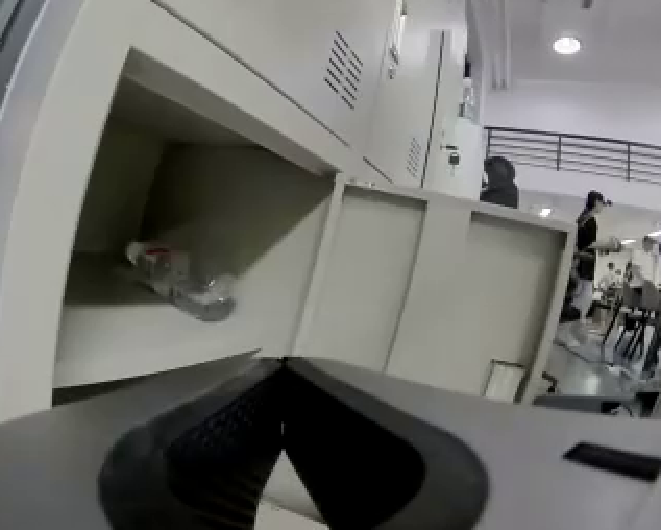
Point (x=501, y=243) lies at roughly 32 cm from the camera.
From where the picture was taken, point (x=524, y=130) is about 570 cm away.
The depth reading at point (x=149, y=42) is 12 cm.
